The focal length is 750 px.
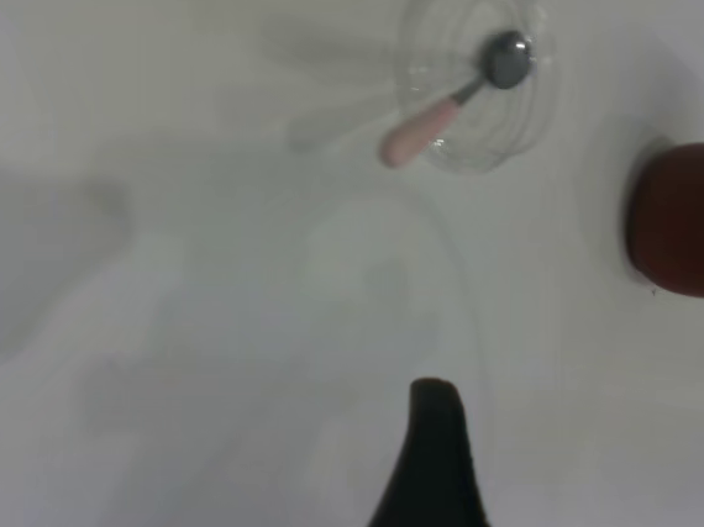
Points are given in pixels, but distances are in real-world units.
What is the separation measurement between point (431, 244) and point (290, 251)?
0.268ft

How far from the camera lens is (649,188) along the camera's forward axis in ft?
1.495

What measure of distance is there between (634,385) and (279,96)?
0.334 m

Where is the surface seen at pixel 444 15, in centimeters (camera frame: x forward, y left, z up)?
(34.0, -4.1, 11.1)

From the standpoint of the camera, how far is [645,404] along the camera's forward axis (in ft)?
1.691

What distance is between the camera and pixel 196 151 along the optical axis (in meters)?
0.270

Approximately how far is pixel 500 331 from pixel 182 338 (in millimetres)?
188

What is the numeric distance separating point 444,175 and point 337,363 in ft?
0.334

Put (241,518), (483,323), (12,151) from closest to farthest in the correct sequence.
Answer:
1. (12,151)
2. (241,518)
3. (483,323)

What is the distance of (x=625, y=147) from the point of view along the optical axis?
1.486 ft

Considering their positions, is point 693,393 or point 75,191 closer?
point 75,191

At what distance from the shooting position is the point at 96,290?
0.252 meters

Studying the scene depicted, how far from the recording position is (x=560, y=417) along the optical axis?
0.449m

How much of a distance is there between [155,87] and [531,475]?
30.9cm

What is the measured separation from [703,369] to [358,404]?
0.344m

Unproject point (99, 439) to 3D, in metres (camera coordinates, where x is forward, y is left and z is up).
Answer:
(0.259, 0.086, -0.060)

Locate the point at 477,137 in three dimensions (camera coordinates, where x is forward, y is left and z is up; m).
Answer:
(0.366, -0.060, 0.061)

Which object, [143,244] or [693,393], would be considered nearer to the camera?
[143,244]

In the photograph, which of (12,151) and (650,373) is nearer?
(12,151)

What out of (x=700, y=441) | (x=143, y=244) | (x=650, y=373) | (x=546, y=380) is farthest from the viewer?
(x=700, y=441)

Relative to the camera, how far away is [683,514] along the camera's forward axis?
0.585m

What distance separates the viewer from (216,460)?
293 mm

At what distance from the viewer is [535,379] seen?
42.7cm
